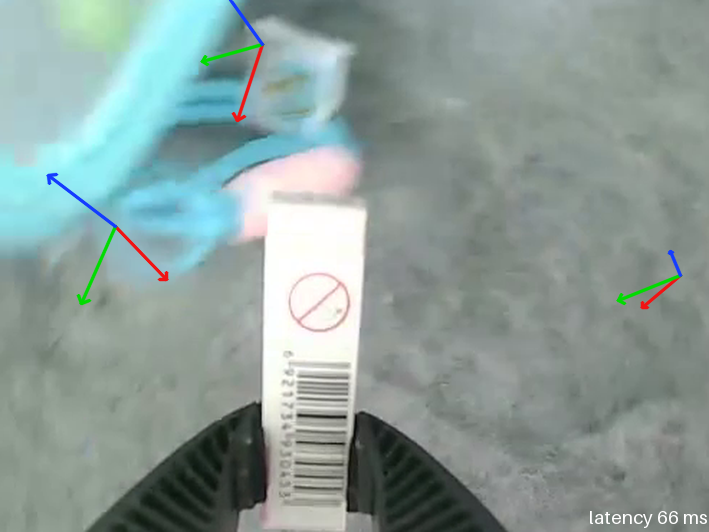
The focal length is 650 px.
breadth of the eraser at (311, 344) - 1.8 cm
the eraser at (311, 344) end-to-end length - 6.5 cm
